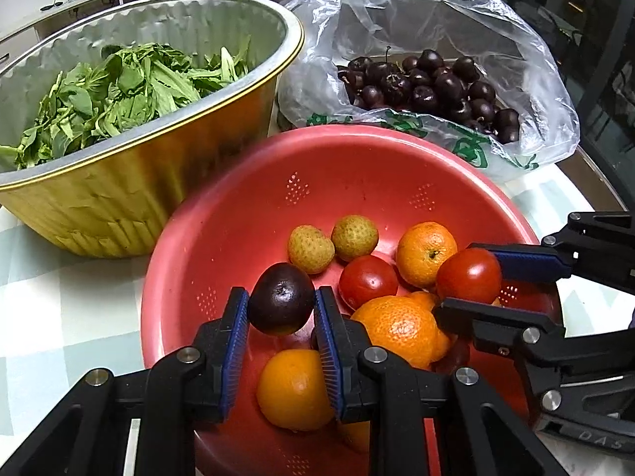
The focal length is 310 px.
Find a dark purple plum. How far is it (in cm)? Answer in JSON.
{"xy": [280, 299], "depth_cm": 10.7}
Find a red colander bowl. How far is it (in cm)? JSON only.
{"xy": [339, 160], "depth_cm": 16.6}
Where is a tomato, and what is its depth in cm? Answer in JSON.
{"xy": [468, 276], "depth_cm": 11.5}
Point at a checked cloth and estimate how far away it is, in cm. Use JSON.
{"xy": [23, 298], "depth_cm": 14.7}
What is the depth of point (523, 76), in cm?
18.5
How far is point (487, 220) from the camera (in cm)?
14.6
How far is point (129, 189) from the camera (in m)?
0.12
